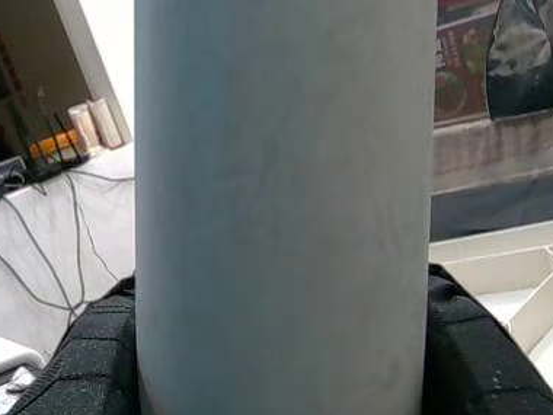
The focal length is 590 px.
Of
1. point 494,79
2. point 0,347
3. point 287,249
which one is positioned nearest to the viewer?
point 287,249

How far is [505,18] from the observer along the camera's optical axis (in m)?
1.162

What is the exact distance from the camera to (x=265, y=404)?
63 mm

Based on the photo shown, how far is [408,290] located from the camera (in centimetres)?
6.8

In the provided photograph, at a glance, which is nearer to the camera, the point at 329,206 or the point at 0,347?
the point at 329,206

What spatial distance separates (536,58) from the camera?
1141 mm

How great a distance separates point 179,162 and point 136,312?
0.021 metres

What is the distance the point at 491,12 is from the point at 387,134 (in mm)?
1234

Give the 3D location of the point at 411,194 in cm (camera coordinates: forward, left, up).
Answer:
(6.7, -1.5, 0.2)

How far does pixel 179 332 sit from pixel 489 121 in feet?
4.000

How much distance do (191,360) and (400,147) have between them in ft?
0.107

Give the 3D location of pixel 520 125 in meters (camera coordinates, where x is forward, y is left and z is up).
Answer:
(1.164, -0.452, 0.154)

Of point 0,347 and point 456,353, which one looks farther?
point 0,347

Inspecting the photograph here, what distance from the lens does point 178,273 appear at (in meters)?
0.064

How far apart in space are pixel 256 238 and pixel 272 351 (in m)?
0.012

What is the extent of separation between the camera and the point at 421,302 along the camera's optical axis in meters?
0.071

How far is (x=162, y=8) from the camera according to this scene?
0.206ft

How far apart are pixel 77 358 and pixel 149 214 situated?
1.9 cm

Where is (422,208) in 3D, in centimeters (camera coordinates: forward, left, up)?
(6.9, -1.6, 0.0)

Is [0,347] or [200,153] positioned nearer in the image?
[200,153]

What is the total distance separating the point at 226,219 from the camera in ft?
0.202

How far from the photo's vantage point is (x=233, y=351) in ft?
0.206

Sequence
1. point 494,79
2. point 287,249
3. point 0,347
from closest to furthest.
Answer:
point 287,249
point 0,347
point 494,79
